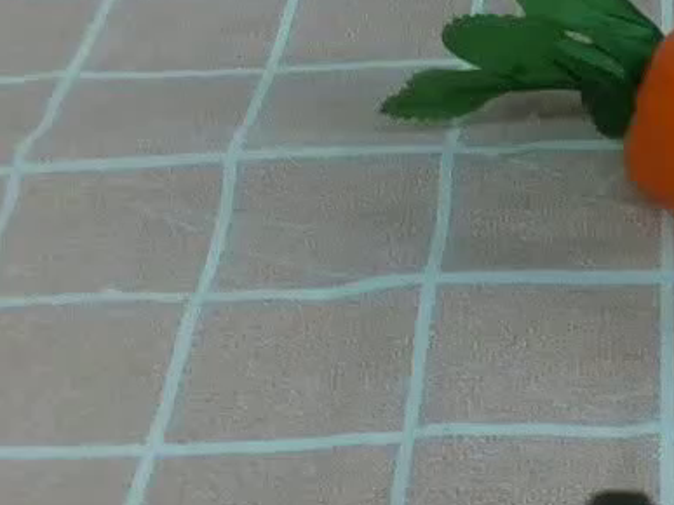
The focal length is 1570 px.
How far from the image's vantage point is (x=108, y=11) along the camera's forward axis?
421 mm

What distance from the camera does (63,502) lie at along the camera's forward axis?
301 mm

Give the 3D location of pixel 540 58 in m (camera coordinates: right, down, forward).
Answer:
(0.042, -0.041, 0.327)

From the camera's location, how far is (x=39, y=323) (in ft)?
1.106

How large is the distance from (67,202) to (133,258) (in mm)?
26

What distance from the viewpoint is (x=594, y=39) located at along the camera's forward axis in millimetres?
318

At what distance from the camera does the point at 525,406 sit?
294mm

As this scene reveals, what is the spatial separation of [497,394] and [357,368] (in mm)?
29

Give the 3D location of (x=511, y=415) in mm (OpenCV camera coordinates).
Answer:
(32, 31, 293)

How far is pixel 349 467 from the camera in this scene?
29.3 cm

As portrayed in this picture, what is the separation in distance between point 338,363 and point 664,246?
7.0 centimetres

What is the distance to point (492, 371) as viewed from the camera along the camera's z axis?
0.992ft

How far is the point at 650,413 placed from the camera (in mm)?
287

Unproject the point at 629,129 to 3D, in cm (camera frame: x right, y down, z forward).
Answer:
(5.8, -2.5, 31.2)

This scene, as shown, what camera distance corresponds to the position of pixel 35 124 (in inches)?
15.31

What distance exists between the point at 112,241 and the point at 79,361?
3.5cm
